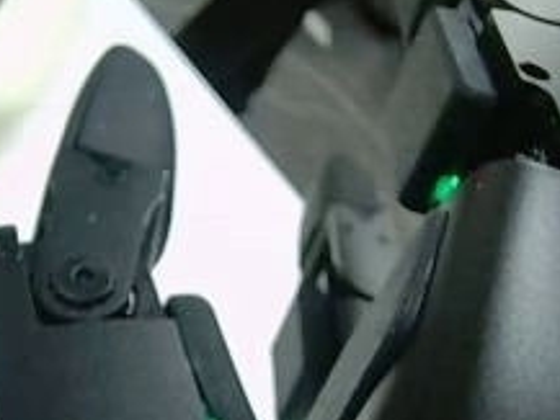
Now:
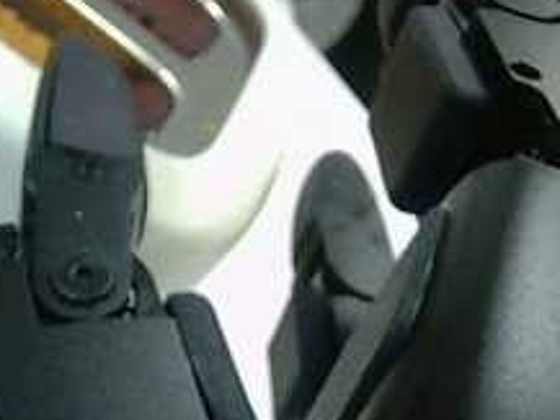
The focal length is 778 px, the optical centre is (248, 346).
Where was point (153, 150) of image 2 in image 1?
out of view
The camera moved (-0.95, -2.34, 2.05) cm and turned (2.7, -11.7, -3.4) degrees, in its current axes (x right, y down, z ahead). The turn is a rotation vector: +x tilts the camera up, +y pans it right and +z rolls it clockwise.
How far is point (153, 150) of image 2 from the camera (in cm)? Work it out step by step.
Match in image 1: out of view, so can't triangulate
Estimated depth ≈ 15.0 cm
